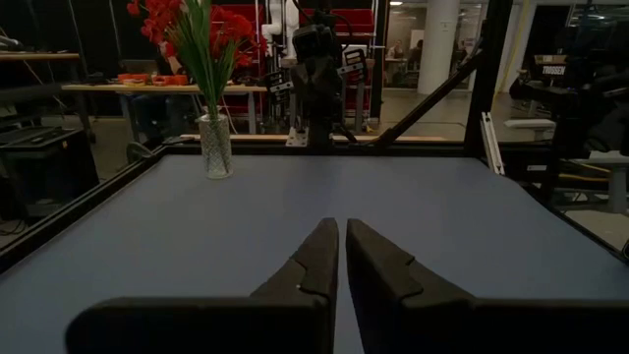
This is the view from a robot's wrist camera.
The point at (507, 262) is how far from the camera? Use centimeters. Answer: 38.5 centimeters.
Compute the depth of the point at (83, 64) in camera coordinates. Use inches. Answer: 142.9 inches.
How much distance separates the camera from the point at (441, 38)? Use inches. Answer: 210.3 inches.
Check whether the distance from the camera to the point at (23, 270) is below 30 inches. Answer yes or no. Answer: Yes.
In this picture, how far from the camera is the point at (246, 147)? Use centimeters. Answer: 77.0 centimeters.
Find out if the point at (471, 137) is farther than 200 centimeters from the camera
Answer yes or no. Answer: No.
